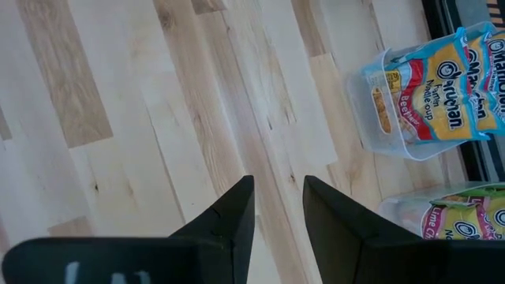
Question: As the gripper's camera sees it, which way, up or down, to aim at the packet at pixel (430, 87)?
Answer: up

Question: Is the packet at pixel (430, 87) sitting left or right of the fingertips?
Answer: right

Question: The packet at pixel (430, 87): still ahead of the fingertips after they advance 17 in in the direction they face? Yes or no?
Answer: No

